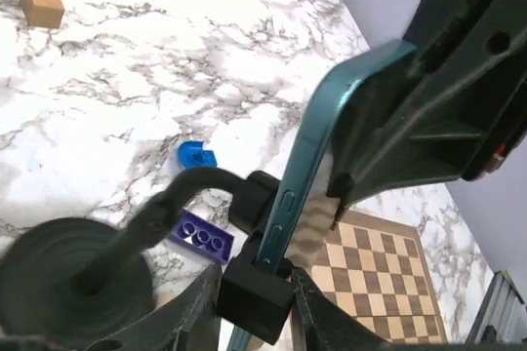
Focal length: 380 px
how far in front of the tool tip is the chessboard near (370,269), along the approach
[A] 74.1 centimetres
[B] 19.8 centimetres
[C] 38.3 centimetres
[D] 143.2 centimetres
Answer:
B
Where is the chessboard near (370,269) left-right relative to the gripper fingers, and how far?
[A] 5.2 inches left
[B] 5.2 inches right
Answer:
B
